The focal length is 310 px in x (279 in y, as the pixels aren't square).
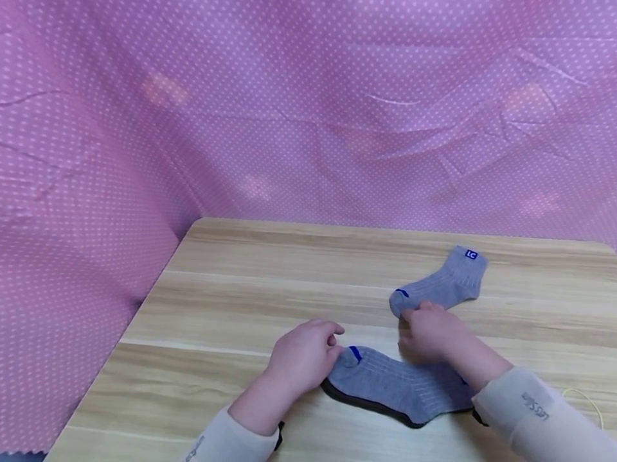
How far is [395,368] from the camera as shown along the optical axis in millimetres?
509

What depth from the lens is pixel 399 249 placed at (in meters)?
0.689

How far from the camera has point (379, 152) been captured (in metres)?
0.584

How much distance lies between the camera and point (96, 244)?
547 millimetres

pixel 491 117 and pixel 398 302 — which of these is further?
pixel 398 302

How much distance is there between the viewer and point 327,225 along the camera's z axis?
0.778 meters

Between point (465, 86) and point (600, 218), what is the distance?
45.9cm

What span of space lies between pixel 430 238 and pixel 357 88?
41.1 centimetres

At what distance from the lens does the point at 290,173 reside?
0.671 metres

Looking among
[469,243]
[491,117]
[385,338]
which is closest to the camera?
[491,117]

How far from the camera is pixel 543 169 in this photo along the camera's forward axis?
0.542 metres

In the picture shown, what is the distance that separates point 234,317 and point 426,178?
49.4cm

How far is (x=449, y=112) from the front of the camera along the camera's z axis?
500 mm

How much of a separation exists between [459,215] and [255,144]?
0.475 m

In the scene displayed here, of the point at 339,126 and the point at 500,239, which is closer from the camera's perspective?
the point at 339,126

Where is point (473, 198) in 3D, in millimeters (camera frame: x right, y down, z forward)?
(358, -79, 630)

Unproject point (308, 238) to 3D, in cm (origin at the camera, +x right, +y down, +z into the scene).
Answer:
(0.1, 1.9, 74.8)

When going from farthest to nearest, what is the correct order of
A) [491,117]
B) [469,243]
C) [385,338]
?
[469,243] → [385,338] → [491,117]

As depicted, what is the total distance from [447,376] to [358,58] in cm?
55.9

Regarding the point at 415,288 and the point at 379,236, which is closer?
the point at 415,288

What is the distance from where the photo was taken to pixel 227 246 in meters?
0.753

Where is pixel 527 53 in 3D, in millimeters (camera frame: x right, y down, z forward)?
(324, -293, 420)

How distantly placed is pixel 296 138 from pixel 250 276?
33.3cm
